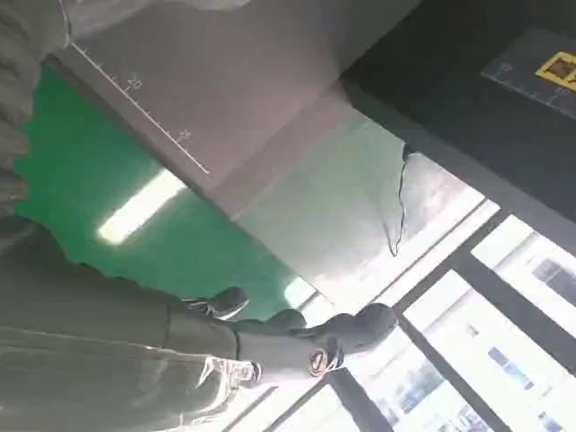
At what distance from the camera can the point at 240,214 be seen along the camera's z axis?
1.212 ft

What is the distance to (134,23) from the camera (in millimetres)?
214

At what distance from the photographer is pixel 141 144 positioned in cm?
26.5

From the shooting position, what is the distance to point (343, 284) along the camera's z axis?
63.9 cm
